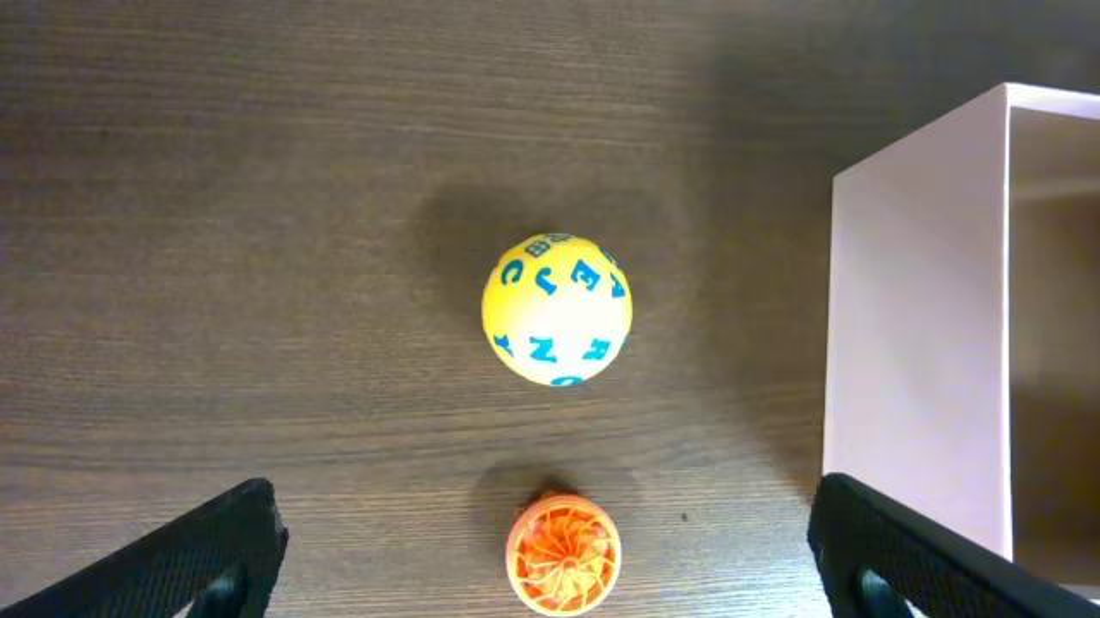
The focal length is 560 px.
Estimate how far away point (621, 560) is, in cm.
27.5
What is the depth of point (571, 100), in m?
0.30
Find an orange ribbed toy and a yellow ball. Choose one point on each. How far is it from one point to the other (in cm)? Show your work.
Orange ribbed toy: at (559, 553), depth ≈ 24.5 cm
Yellow ball: at (559, 309), depth ≈ 22.0 cm
Difference across the image ≈ 10.7 cm
Depth difference = 24.5 - 22.0 = 2.5 cm
Total distance = √(difference across the image² + depth difference²) = √(10.7² + 2.5²) = 11.0 cm
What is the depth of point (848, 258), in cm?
29.5
